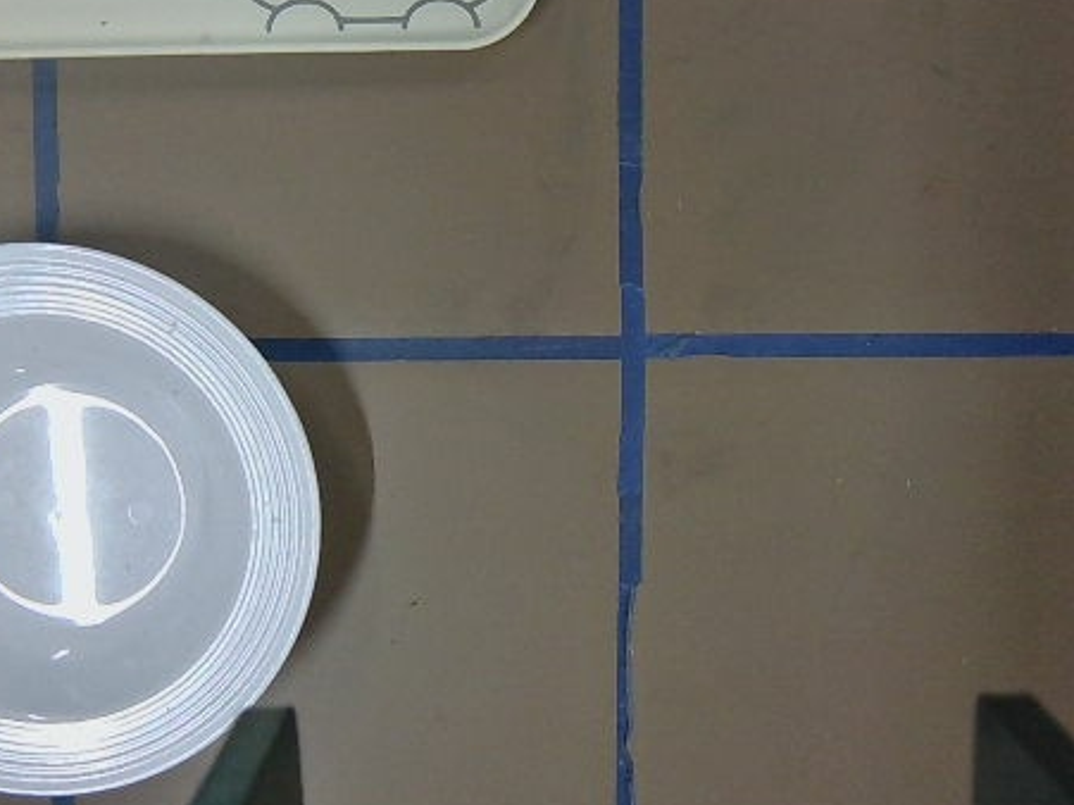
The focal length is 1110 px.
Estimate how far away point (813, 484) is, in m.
0.477
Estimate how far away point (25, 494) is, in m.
0.469
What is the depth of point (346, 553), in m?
0.478
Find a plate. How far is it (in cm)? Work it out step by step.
Position in the image: (36, 544)
Edges: (50, 246), (50, 794)
Apparent span = 794 - 246 = 548 px
Physical span ≈ 22.5 cm
Depth = focal length · physical span / apparent span = 1110 · 22.5 / 548 = 45.6 cm
